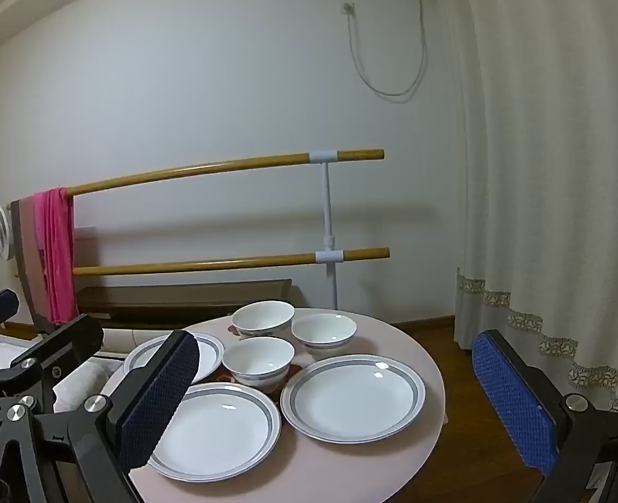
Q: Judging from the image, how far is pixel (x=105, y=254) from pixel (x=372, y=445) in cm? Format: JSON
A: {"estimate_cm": 212}
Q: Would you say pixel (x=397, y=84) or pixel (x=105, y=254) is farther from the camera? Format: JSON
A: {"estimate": "pixel (x=105, y=254)"}
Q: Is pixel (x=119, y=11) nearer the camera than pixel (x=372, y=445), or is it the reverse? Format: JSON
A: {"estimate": "pixel (x=372, y=445)"}
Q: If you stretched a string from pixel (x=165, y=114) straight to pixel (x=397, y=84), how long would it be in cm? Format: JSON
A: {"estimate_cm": 134}
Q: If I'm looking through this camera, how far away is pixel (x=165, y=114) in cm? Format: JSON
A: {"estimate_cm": 168}
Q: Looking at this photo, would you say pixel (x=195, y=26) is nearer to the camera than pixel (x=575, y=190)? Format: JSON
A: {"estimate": false}
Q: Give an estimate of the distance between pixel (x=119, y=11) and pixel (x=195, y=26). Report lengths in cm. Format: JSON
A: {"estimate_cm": 65}
